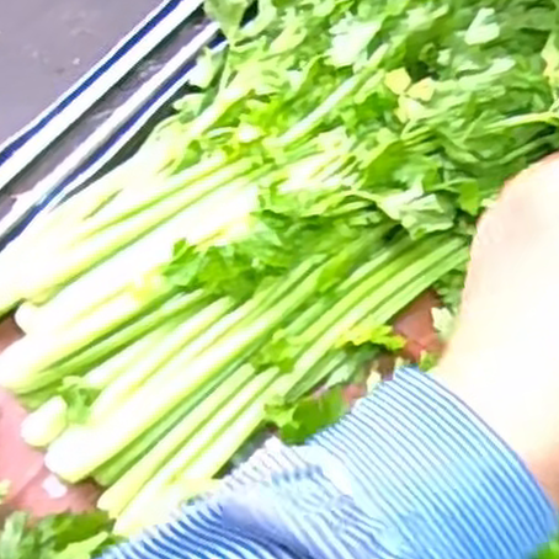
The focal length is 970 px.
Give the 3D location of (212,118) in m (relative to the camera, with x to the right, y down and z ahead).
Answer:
(-0.055, -0.134, 0.804)

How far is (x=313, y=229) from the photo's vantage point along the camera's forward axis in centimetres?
74.1

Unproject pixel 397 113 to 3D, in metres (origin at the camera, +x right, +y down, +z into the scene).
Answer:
(0.090, -0.126, 0.725)

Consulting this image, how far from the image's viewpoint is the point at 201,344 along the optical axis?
72.1 cm

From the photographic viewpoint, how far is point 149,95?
0.86 meters

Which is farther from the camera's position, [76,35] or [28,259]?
[76,35]

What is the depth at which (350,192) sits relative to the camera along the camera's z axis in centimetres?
72.7

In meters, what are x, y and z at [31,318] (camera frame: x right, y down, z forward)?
(-0.187, 0.028, 0.757)

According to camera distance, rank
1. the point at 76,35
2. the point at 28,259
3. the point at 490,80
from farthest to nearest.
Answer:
the point at 76,35 > the point at 28,259 > the point at 490,80

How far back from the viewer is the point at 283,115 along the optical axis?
780mm

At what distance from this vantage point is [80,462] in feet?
2.28

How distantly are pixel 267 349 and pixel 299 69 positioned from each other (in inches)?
9.47

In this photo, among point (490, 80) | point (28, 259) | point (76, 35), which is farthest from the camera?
point (76, 35)

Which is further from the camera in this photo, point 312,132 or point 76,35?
point 76,35

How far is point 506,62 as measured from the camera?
0.71 meters

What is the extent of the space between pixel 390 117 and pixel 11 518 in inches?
15.59

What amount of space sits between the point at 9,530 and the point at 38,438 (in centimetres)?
6.5

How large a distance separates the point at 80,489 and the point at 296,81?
1.174ft

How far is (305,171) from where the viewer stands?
0.75m

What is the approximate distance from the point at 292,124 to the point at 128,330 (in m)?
0.21

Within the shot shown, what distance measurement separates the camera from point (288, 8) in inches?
33.38

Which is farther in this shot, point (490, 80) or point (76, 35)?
point (76, 35)

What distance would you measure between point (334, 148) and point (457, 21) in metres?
0.15
